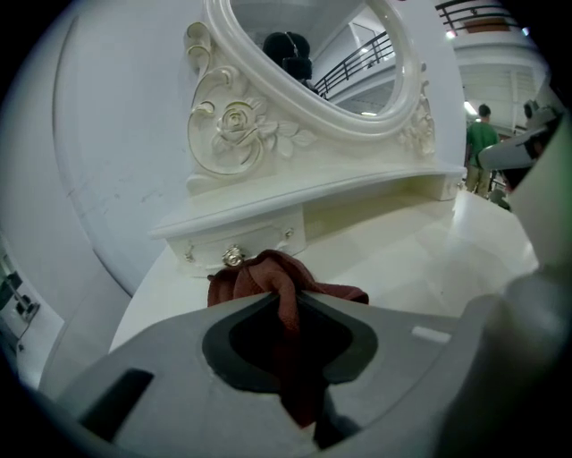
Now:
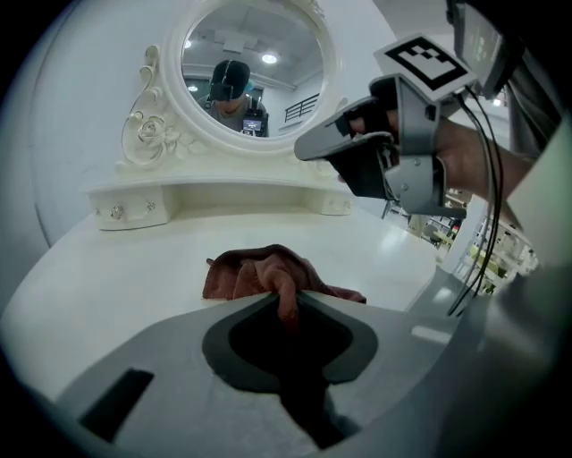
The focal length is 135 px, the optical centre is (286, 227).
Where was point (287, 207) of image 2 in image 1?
[404, 196]
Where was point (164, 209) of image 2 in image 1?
[303, 233]
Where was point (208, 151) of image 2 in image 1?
[318, 141]
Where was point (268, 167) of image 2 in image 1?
[380, 152]
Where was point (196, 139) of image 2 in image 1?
[301, 128]
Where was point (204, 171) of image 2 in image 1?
[316, 168]
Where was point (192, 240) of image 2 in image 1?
[372, 270]
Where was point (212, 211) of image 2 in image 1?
[341, 218]
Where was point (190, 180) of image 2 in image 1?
[348, 184]
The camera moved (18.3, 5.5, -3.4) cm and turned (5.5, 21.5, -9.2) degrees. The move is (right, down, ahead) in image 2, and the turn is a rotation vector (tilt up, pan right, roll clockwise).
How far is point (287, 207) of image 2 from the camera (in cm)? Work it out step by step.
Same point in image 1: (404, 196)
Lens distortion: too large to triangulate
Depth ≈ 41.3 cm
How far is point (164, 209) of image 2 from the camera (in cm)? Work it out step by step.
Same point in image 1: (303, 233)
Lens distortion: too large to triangulate
Depth ≈ 20.1 cm
